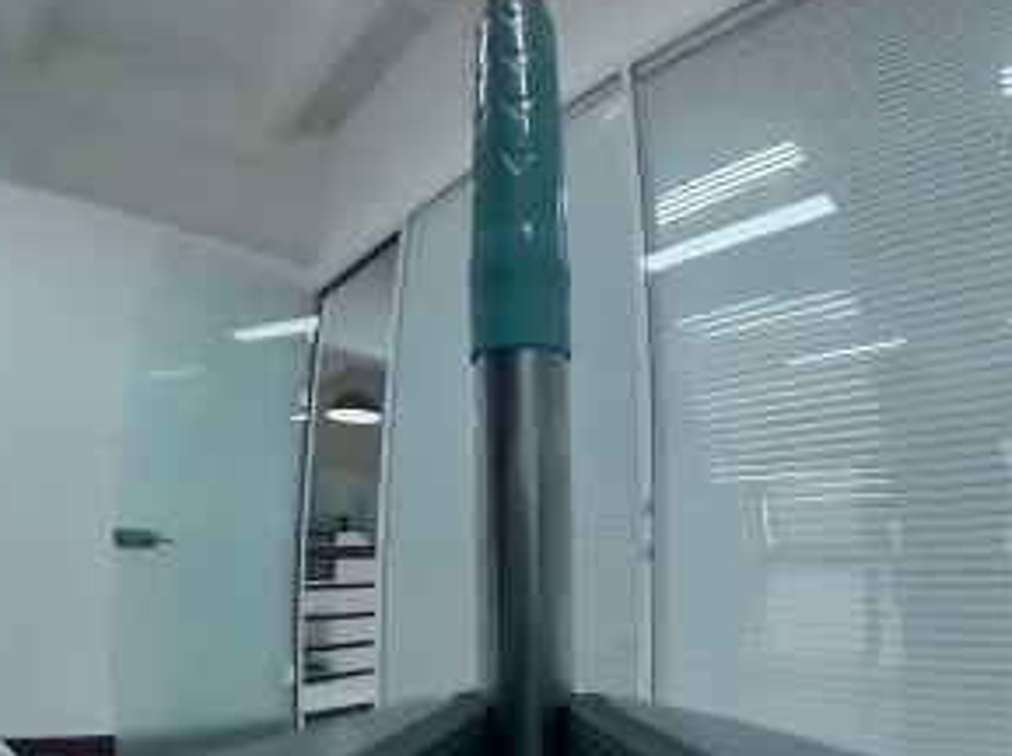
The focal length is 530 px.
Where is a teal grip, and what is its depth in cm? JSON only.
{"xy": [516, 218], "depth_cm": 10.8}
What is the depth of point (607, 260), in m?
1.169
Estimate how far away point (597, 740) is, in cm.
9.2
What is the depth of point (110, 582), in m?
1.709
